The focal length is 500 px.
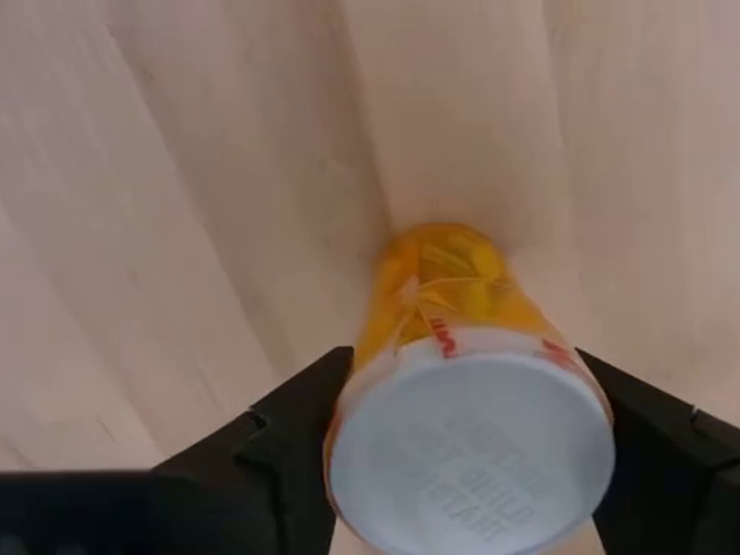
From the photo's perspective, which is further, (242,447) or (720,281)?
(720,281)

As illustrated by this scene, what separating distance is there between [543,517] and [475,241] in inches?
2.48

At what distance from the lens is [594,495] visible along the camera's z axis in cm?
7.3

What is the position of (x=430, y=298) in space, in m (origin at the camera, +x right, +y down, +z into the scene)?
(0.011, 0.004, 0.086)

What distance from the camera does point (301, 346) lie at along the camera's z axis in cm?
14.2

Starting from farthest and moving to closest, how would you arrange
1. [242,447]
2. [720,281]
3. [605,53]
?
1. [720,281]
2. [605,53]
3. [242,447]

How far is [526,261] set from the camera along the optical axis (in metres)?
0.13

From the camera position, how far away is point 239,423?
7.2 cm

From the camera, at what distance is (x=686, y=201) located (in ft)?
0.40

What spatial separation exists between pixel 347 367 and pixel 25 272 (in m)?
0.09

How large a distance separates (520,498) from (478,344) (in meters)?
0.03

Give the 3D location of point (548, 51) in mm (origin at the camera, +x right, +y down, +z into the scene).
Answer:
(40, -50, 108)

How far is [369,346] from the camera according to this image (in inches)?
3.25

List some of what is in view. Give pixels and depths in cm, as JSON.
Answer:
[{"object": "white cap", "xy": [463, 447], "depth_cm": 7.2}]

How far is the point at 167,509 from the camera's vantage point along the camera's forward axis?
0.04m

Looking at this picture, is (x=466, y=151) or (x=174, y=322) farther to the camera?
(x=174, y=322)

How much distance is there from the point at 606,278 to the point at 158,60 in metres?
0.12

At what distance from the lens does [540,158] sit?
0.387 ft
